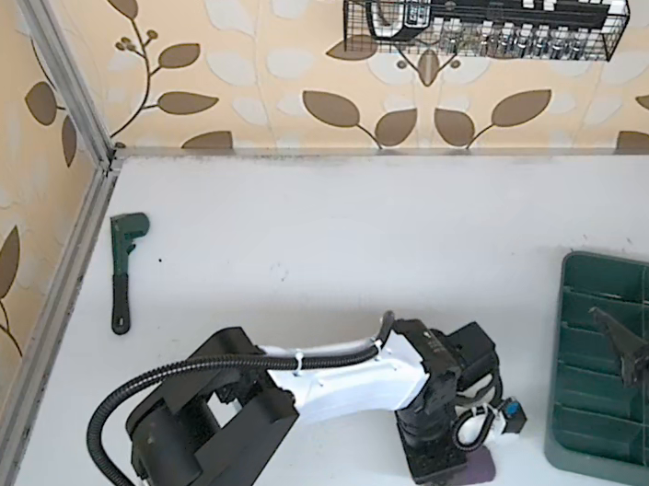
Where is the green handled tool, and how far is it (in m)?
(120, 274), 1.053 m
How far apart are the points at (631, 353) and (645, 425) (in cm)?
27.4
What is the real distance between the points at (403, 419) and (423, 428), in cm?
2.4
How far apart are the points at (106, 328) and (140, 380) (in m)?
0.607
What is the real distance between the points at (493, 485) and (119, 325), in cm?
57.9
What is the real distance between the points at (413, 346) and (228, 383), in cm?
19.1
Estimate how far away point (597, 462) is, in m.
0.794
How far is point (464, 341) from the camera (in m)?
0.739
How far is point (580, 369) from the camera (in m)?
0.887
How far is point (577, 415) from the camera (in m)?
0.840
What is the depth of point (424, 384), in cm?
63.5
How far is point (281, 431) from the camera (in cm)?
48.0
